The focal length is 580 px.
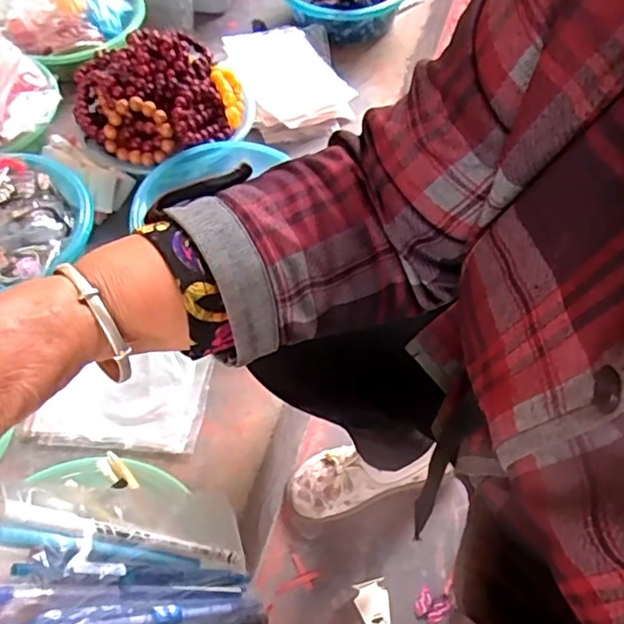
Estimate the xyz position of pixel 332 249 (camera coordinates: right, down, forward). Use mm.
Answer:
(12, -35, 336)

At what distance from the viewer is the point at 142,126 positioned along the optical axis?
2.568 ft

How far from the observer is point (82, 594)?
0.866ft

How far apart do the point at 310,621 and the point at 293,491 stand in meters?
0.161

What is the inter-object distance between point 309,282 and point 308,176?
6.2cm

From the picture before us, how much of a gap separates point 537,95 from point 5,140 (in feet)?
2.462

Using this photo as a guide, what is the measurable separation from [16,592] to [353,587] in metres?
0.544

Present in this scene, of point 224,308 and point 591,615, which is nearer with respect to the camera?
point 591,615

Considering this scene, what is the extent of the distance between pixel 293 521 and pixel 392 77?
0.713 meters

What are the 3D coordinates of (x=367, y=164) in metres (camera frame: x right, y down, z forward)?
(0.033, -0.084, 0.344)

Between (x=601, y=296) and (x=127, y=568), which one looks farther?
(x=127, y=568)

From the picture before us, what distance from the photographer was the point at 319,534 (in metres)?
0.757

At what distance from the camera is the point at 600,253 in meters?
0.221

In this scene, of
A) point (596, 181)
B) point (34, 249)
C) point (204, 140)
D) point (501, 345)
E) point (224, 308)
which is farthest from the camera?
point (204, 140)

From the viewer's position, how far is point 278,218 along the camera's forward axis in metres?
0.326

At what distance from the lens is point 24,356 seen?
0.807 ft

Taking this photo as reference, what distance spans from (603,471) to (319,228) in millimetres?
193

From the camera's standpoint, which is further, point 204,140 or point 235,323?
point 204,140

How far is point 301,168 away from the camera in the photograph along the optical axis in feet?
1.150

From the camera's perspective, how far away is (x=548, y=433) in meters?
0.236

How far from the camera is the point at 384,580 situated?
714 millimetres

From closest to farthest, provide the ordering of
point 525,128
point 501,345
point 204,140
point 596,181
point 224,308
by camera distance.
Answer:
point 596,181 → point 525,128 → point 501,345 → point 224,308 → point 204,140

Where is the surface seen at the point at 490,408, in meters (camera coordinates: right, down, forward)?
(0.085, 0.046, 0.271)
